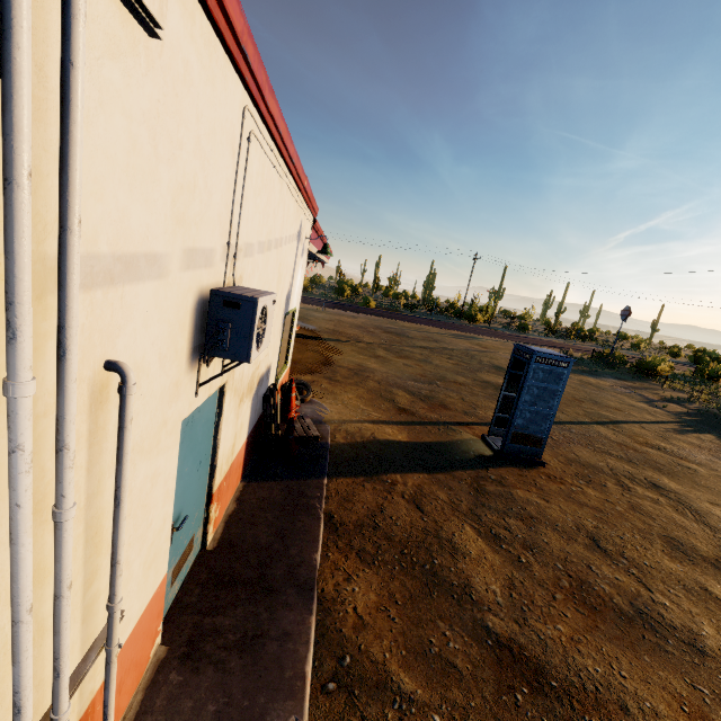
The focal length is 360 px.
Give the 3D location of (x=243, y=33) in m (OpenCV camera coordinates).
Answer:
(-0.78, -2.20, 2.43)

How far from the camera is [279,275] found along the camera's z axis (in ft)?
19.6

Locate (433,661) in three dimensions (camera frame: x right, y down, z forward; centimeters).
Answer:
(74, 306, 366)

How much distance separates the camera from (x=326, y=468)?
22.2 feet

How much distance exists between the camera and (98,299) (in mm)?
1585

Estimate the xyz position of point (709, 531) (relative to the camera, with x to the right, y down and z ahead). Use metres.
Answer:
(7.05, 3.45, 7.29)

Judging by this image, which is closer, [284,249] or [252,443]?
[284,249]

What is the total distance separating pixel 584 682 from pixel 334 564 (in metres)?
2.87

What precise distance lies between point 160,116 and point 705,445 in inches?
712

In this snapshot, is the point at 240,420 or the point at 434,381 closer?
the point at 240,420

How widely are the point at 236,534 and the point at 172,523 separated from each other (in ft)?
5.61

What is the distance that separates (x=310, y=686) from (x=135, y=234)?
3.93 metres

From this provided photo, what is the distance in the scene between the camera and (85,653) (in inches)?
79.4

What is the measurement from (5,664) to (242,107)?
11.8 feet

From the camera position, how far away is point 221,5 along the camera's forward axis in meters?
2.06

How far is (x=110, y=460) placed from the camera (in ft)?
6.30

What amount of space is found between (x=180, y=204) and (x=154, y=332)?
2.59ft

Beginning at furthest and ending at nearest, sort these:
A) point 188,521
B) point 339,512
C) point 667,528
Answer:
point 667,528 > point 339,512 > point 188,521

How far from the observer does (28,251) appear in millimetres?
1048

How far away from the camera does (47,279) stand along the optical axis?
129 centimetres

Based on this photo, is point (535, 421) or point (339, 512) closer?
point (339, 512)

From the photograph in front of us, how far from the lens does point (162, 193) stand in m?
1.95

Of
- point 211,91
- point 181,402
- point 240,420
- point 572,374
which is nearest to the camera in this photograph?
point 211,91
